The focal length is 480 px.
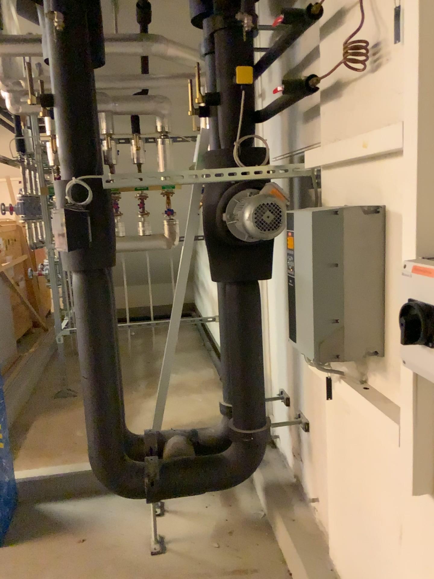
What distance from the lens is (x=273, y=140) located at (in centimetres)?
210

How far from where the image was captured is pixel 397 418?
1.19 meters

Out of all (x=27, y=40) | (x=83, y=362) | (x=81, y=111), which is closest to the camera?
(x=81, y=111)

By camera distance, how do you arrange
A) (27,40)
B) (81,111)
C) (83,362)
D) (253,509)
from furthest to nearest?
(27,40) > (253,509) > (83,362) > (81,111)

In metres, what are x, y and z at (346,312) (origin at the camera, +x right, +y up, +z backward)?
(0.35, -0.08, -1.30)

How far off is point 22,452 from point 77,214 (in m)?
1.88

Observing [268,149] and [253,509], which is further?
[253,509]

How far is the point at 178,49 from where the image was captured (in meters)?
3.03

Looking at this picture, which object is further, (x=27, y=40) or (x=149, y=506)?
(x=27, y=40)

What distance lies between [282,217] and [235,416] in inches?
44.9

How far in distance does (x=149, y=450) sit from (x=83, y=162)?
4.35 feet

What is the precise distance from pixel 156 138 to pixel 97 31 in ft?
5.73

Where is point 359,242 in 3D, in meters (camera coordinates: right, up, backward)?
(0.38, 0.11, -1.27)

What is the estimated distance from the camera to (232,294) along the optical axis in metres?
2.15

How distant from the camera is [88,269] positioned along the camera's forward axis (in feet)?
6.08

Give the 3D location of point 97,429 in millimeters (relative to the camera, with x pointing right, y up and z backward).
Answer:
(-506, -624, -2043)

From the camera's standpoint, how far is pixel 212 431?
7.99 ft

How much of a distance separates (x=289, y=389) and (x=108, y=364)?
3.03ft

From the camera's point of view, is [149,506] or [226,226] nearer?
[226,226]

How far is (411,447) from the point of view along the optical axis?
1.14 m

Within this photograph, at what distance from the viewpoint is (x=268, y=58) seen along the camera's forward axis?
194 cm

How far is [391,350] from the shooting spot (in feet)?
4.21

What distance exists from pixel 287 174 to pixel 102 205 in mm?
814
